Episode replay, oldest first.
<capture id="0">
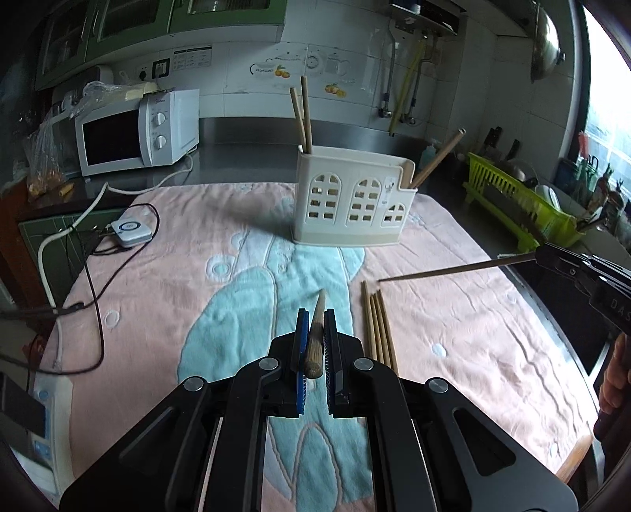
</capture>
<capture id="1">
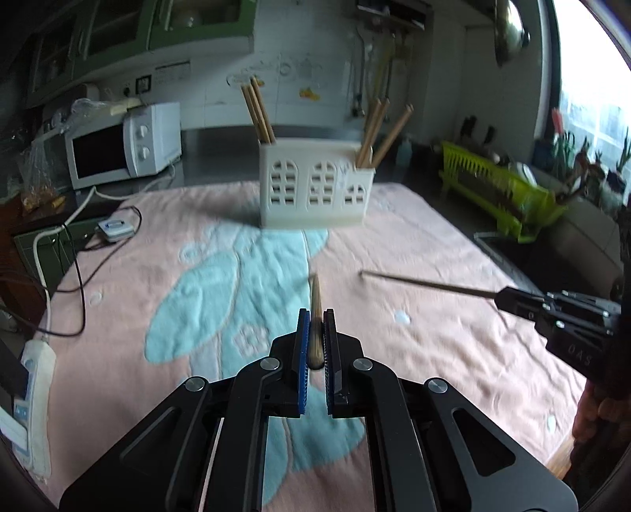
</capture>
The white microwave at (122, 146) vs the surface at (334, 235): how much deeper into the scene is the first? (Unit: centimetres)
14.4 centimetres
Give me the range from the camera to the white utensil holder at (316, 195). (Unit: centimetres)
38.7 centimetres
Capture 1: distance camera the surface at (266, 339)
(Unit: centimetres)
23.3 centimetres
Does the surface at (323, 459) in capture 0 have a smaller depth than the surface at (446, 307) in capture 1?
yes
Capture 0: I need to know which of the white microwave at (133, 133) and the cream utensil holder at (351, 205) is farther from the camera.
the white microwave
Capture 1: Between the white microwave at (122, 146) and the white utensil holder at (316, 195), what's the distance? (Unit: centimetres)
71.9 centimetres
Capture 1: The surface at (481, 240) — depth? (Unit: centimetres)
51.4 centimetres
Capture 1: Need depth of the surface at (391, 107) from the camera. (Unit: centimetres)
103.8 centimetres
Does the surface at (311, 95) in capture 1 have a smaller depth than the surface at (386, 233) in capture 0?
no
